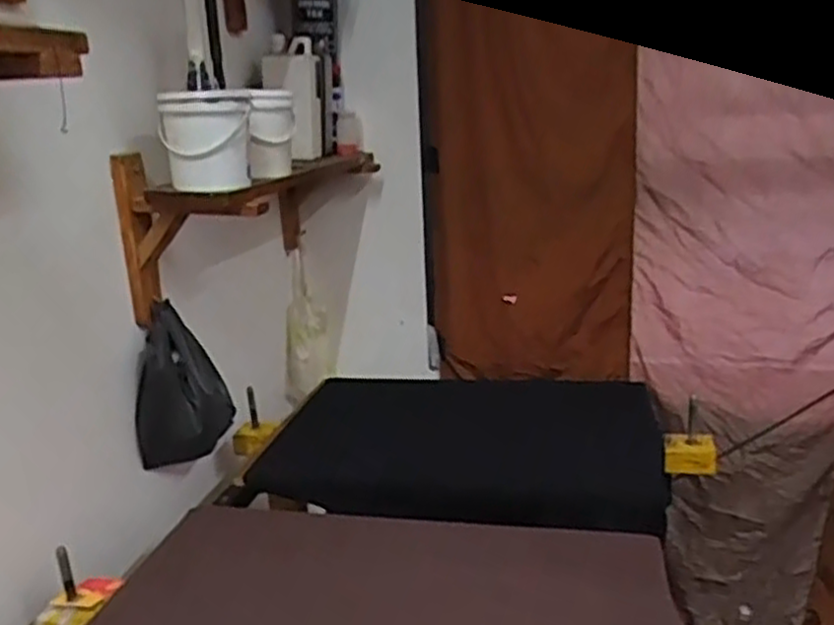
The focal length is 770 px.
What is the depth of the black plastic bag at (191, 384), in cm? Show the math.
Endpoints: (161, 300), (195, 461)
Real span ≈ 25.5 cm
Apparent span = √((195 - 161)² + (461 - 300)²) = 165 px
Depth = focal length · real span / apparent span = 770 · 25.5 / 165 = 119.0 cm
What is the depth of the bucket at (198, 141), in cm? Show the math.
Endpoints: (204, 90), (204, 193)
Real span ≈ 13.6 cm
Apparent span = 193 - 90 = 103 px
Depth = focal length · real span / apparent span = 770 · 13.6 / 103 = 101.7 cm
